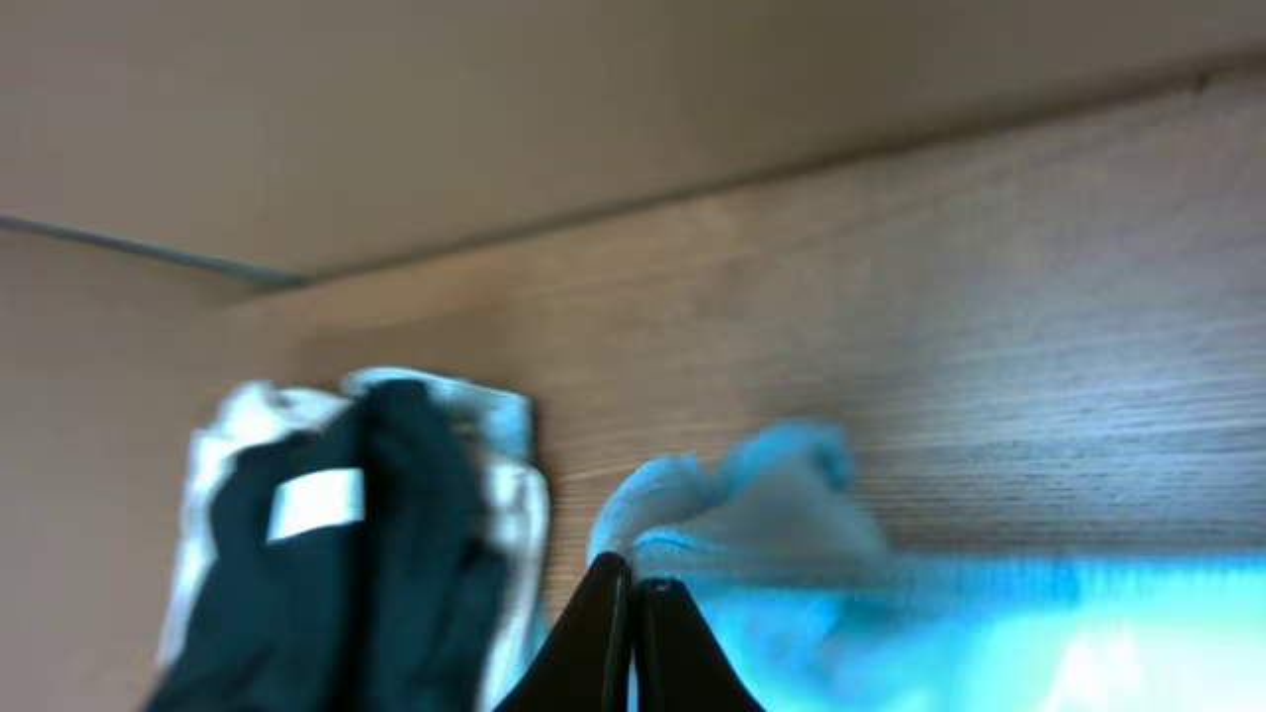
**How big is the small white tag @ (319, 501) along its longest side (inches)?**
1.8

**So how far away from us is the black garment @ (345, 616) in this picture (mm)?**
276

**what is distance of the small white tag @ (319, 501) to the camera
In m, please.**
0.297

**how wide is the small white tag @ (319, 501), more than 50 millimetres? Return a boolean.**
false

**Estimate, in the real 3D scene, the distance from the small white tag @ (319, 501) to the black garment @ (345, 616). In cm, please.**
5.4

